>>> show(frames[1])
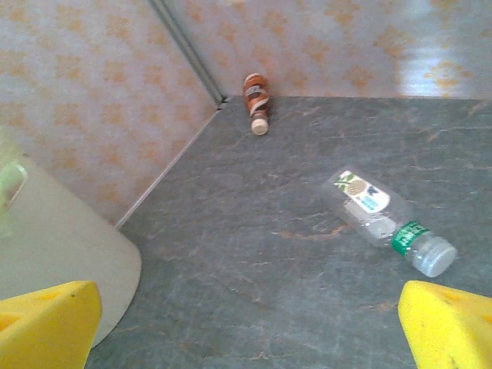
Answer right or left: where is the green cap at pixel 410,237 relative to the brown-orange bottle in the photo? right
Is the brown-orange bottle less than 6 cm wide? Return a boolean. true
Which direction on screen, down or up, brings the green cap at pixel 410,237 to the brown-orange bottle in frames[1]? up
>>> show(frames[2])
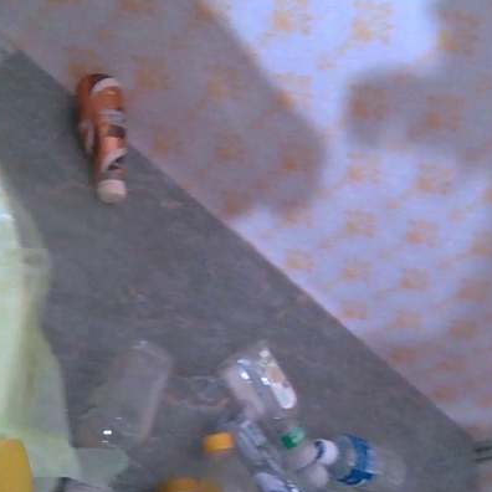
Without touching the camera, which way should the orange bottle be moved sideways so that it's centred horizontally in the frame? right
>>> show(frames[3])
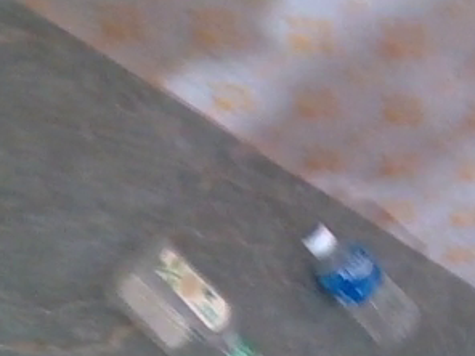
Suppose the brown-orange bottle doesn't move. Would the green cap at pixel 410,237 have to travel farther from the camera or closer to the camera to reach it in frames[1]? farther
